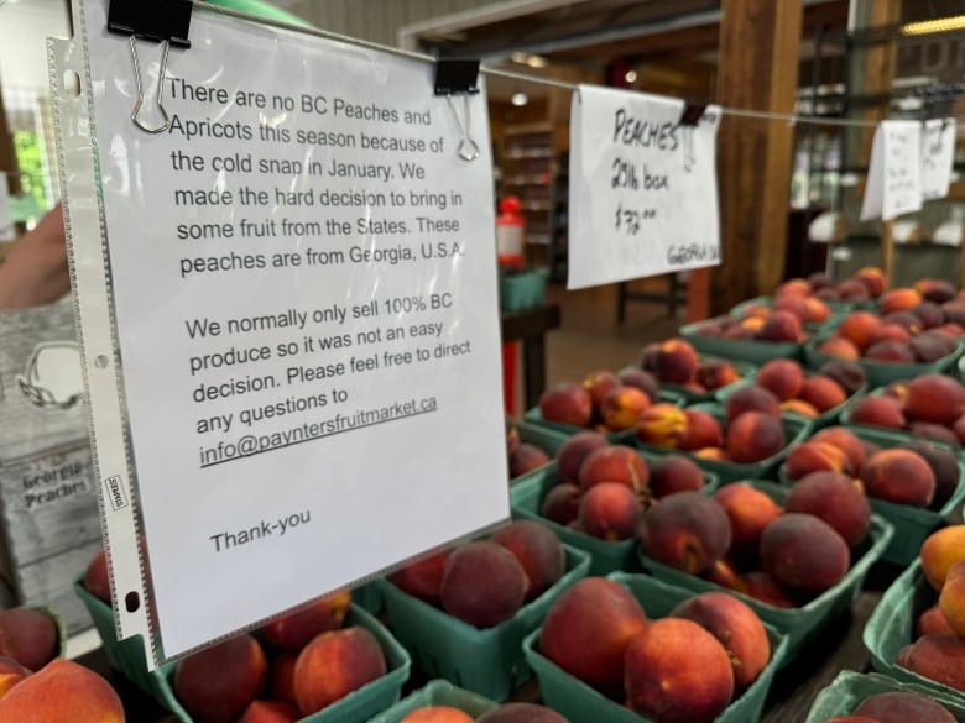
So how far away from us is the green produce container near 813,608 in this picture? 71.4cm
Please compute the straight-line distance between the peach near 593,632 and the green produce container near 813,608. 16.6cm
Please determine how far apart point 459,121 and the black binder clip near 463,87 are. 2.1cm
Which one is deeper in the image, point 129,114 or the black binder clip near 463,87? The black binder clip near 463,87
